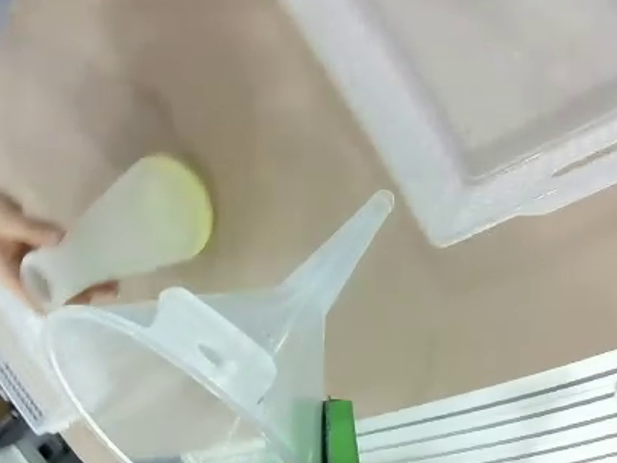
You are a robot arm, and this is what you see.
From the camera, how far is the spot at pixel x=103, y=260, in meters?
That's 0.407 meters.

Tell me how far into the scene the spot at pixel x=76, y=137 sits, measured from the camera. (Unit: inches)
22.1 inches, roughly.

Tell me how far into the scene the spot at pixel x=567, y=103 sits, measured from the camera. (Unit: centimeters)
Close to 32.8 centimeters.

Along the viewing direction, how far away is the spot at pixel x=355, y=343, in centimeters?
Around 48.9 centimeters.

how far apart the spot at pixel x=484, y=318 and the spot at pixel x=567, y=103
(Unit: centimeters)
Close to 18.0 centimeters.

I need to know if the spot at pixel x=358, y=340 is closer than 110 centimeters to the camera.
yes

